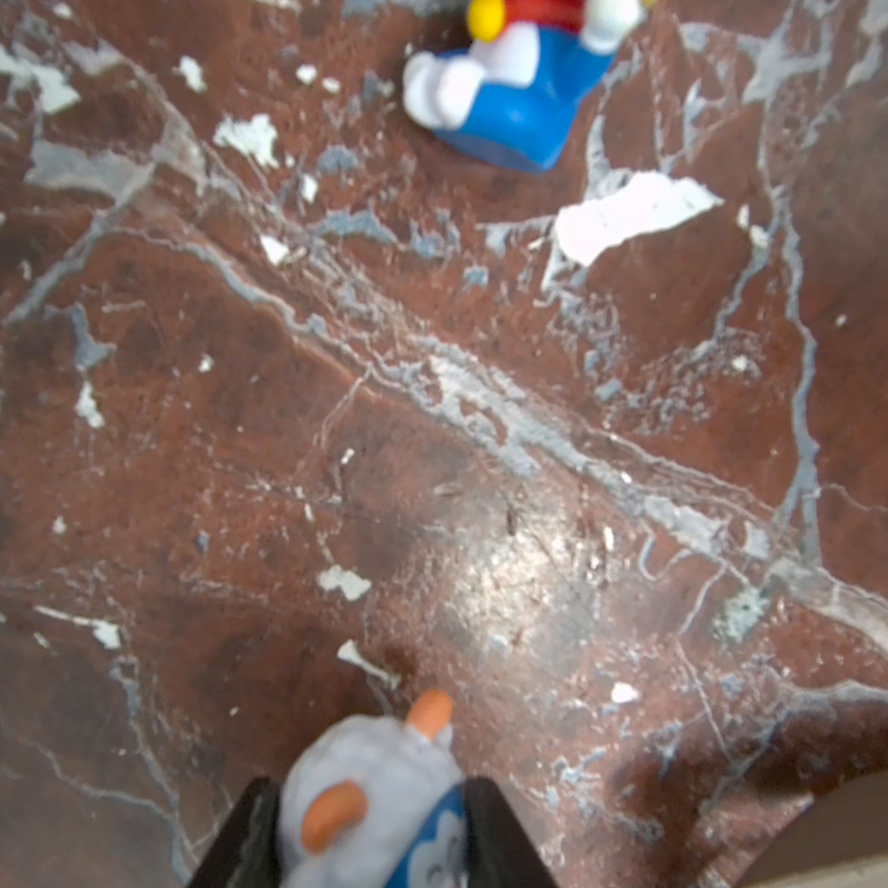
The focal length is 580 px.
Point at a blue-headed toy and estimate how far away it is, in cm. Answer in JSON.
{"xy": [373, 825], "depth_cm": 7.8}
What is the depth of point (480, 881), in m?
0.079
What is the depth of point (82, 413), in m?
0.092
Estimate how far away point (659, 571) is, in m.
0.104
